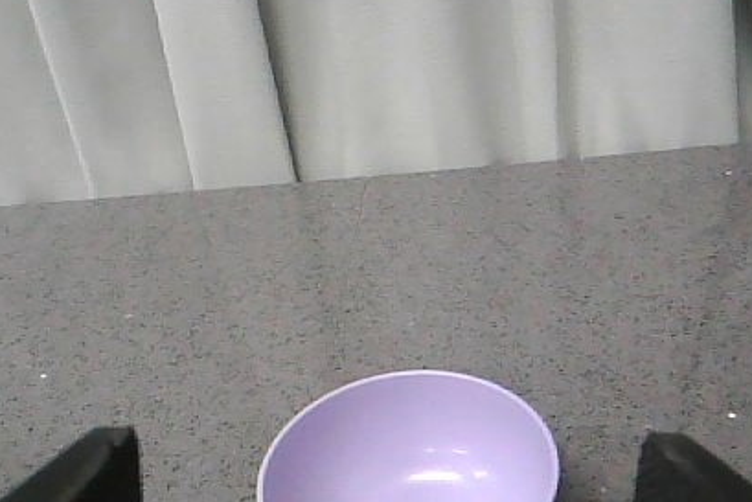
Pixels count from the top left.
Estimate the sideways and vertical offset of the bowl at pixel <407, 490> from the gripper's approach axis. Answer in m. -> 0.010 m to the right; 0.192 m down
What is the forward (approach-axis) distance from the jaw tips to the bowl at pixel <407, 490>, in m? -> 0.280 m
